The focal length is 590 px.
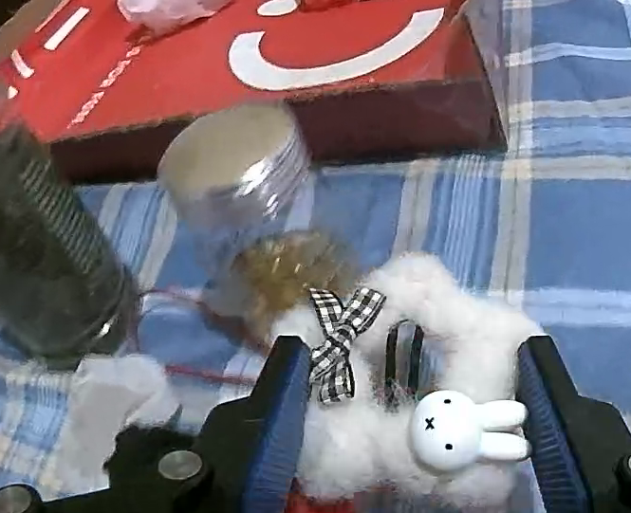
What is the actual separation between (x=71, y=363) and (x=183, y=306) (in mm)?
53

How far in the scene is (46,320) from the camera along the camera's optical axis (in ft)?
0.664

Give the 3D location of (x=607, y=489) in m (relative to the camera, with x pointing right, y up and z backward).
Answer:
(0.039, -0.034, -0.070)

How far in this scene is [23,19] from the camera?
1.314ft

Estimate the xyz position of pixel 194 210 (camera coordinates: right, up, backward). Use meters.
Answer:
(-0.031, 0.012, -0.149)

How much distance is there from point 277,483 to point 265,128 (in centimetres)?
9.3

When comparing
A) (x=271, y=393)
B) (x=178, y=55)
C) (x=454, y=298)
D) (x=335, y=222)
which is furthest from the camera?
(x=178, y=55)

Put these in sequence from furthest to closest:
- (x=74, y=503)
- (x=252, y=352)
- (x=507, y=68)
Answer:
(x=507, y=68) → (x=252, y=352) → (x=74, y=503)

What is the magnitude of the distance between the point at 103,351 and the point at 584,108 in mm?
226

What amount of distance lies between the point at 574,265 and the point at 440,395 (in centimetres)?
10.1

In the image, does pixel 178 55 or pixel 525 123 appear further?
pixel 178 55

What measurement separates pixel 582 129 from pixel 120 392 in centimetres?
20.5

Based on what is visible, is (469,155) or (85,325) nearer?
(85,325)

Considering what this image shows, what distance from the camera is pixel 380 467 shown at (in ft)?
0.365

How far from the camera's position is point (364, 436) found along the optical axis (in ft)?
0.376

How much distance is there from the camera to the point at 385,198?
22.9 cm

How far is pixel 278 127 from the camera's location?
0.150 meters

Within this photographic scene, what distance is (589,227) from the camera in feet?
0.624

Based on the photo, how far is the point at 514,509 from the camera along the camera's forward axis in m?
0.139

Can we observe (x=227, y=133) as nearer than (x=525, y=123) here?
Yes

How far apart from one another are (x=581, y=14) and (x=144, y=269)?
26.1cm

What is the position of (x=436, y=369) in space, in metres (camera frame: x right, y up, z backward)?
(0.025, -0.025, -0.123)

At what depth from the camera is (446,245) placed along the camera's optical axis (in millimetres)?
206
